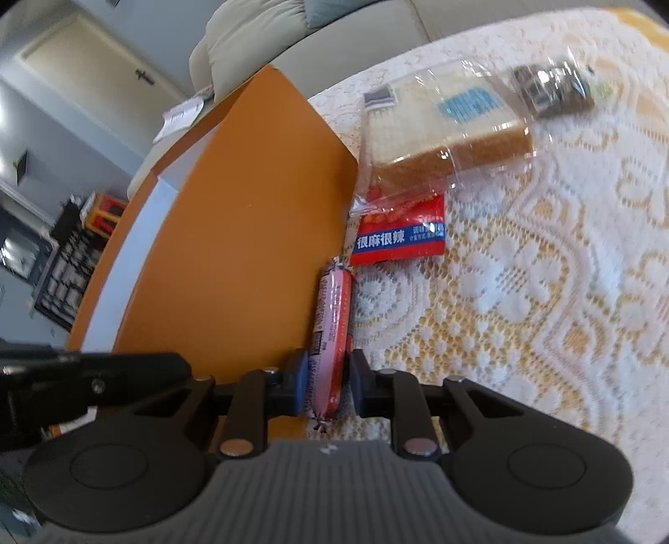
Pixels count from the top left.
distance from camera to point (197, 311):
124 mm
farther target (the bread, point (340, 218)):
point (340, 218)
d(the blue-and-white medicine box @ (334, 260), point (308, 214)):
not in this picture
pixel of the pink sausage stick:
(332, 327)
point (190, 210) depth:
127 mm
